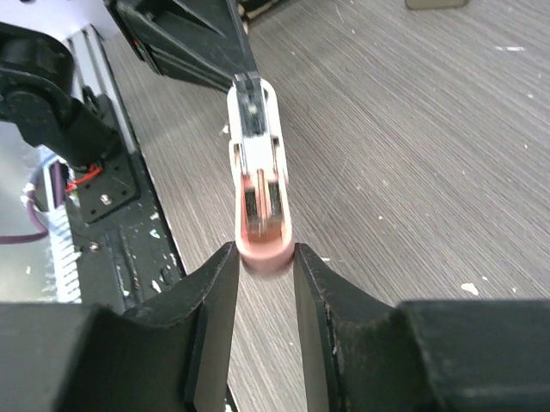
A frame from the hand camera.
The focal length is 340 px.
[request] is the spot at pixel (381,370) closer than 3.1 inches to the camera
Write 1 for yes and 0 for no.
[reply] 1
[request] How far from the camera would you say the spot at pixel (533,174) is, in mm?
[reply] About 261 millimetres from the camera.
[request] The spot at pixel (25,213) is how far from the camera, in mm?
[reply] It's about 409 millimetres away.
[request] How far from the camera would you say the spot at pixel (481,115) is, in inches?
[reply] 11.7 inches or so.
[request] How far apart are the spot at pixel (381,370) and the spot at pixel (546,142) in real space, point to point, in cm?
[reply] Somewhere around 32.0 centimetres.
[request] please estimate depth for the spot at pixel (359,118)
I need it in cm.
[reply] Somewhere near 33.3 centimetres.
